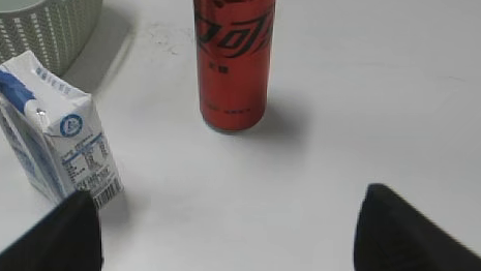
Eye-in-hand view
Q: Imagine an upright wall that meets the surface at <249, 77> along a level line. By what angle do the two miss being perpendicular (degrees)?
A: 88°
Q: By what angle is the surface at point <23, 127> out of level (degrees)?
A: 83°
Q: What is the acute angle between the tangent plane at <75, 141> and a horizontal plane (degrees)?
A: 89°
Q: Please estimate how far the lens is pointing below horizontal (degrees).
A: 52°
